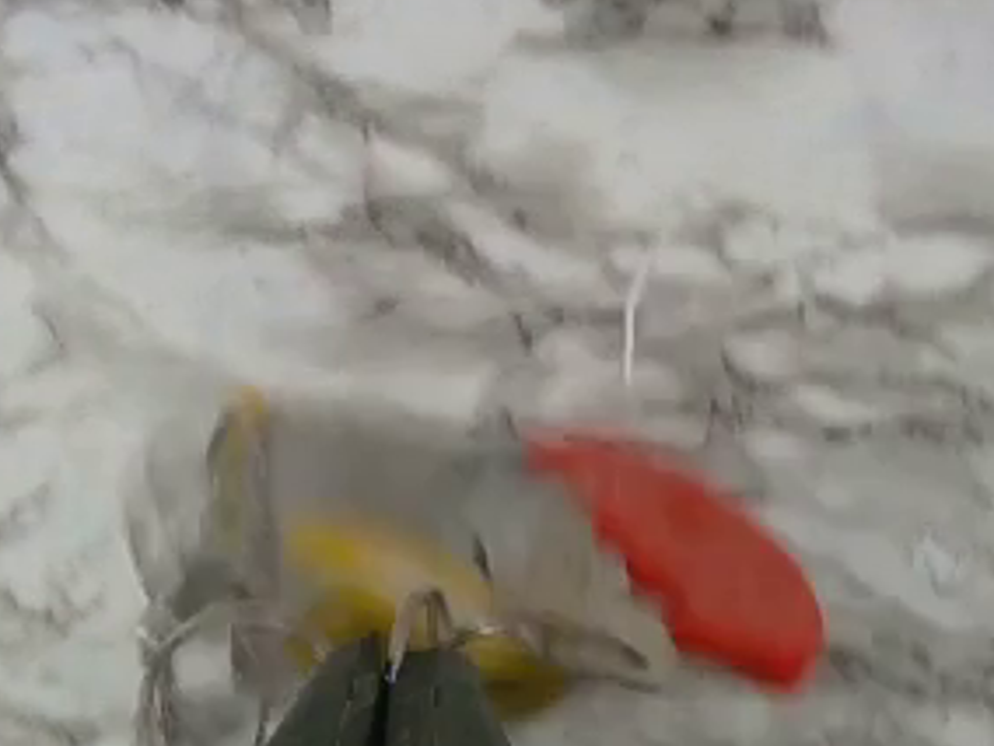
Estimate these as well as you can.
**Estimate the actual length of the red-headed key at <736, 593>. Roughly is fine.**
3 in

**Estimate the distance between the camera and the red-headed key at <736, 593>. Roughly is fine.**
10 in

